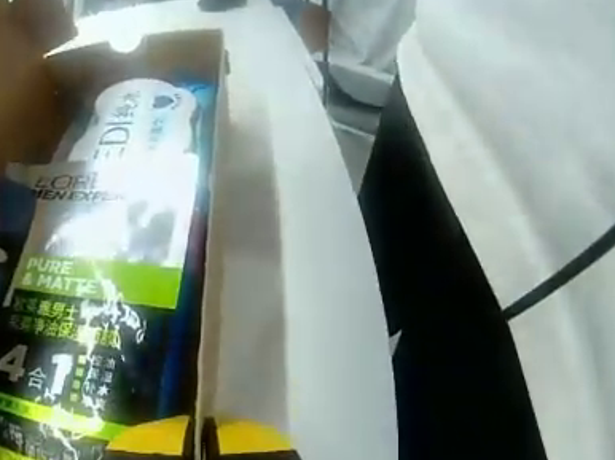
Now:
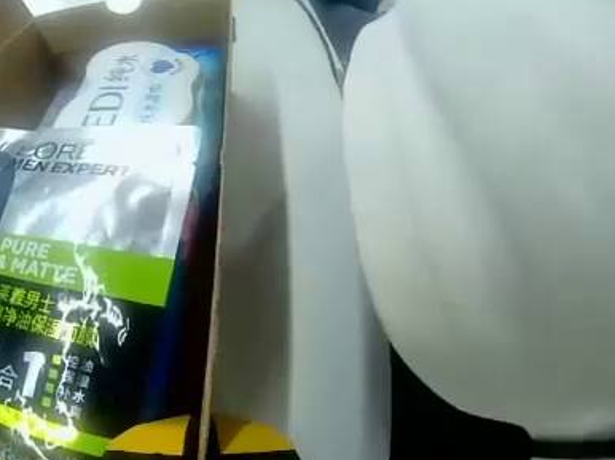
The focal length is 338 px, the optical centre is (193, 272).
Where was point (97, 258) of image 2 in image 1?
[114, 271]
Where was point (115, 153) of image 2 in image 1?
[124, 182]
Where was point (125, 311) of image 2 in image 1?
[141, 314]
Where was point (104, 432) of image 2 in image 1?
[126, 420]
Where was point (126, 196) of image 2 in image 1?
[138, 216]
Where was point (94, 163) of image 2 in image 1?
[106, 191]
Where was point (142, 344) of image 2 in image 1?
[159, 341]
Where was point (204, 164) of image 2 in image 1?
[203, 187]
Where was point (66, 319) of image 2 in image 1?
[89, 324]
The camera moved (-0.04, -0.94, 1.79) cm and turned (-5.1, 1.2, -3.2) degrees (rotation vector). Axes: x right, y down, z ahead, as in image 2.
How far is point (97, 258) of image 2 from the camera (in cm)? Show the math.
Same point in image 1: (114, 271)
Lens distortion: small
With the camera's turn undone = (114, 271) rotated by (5.1, -1.2, 3.2) degrees = (107, 236)
Parallax in y = 236 − 258 = -22 px
Pixels from centre = 236 − 272 = -36 px
Depth = (focal length × move down − pixels from centre × move ahead) / parallax = (338 × (-0.94) − (-36) × 1.79) / (-22) = (-317.72 − (-64.44)) / (-22) = -253.28 / (-22) = 11.5 cm
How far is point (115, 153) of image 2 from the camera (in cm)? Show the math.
Same point in image 1: (124, 182)
Lens distortion: too large to triangulate
Depth ≈ 14.0 cm
